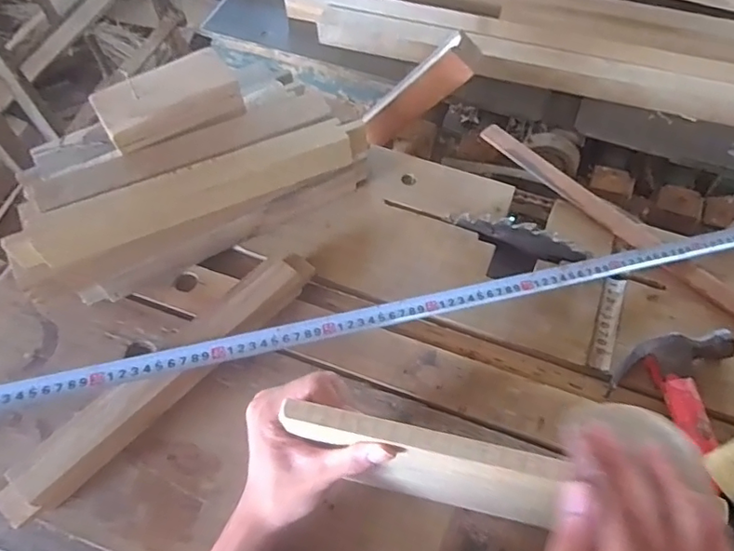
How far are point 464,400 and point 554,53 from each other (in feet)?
1.772

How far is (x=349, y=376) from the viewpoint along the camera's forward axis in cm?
52.3

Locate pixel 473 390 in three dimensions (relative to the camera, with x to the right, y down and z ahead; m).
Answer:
(0.099, 0.107, 0.508)

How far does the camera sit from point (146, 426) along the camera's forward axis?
0.499 m

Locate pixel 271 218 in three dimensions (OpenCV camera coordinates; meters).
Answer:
(-0.100, -0.060, 0.601)

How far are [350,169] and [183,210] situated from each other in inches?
7.11

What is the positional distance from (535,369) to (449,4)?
0.631 metres

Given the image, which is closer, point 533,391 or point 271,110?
point 533,391

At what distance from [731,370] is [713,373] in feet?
0.075

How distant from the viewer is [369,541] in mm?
447

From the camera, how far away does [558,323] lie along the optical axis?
0.550 meters

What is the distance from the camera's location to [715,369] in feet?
1.669

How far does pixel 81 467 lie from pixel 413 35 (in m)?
0.685

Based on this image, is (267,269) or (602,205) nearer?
(267,269)

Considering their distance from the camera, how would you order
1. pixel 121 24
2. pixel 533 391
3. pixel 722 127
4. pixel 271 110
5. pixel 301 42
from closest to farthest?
pixel 533 391 < pixel 271 110 < pixel 722 127 < pixel 301 42 < pixel 121 24

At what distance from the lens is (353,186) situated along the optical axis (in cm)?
62.5

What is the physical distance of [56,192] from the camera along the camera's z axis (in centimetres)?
51.9

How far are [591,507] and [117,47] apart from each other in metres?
2.126

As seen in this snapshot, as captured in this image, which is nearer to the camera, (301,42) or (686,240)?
(686,240)

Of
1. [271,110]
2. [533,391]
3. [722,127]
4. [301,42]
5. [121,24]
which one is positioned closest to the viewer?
[533,391]

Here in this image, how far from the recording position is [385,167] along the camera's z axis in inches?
25.53

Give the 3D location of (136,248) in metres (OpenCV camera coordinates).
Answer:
(-0.212, -0.024, 0.532)

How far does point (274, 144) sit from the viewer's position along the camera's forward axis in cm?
54.4
